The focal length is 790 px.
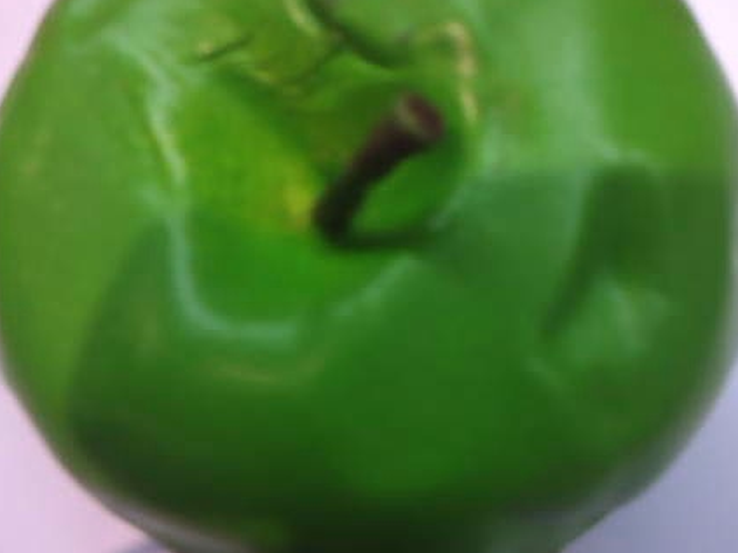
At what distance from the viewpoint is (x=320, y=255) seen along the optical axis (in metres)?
0.067

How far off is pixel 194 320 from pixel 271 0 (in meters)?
0.029

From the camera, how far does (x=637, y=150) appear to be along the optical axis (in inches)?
2.46

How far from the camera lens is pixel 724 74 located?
0.129 metres

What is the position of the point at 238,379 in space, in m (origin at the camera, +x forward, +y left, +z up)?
(0.063, 0.010, -0.008)

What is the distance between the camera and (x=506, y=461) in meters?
0.062

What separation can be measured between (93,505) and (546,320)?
9.9 cm

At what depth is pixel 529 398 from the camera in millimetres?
61

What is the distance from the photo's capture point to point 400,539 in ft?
0.213

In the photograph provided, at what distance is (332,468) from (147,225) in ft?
0.082

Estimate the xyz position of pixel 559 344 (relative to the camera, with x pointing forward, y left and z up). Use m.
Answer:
(0.062, -0.015, -0.005)

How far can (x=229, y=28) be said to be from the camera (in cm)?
7.1

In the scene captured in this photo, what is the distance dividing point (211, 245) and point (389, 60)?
0.022 m

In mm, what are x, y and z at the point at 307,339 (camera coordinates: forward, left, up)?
(63, 5, -5)

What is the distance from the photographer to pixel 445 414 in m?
0.061

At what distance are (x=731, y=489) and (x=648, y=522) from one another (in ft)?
0.044

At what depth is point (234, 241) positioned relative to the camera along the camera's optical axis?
0.219ft

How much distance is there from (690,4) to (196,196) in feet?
0.334
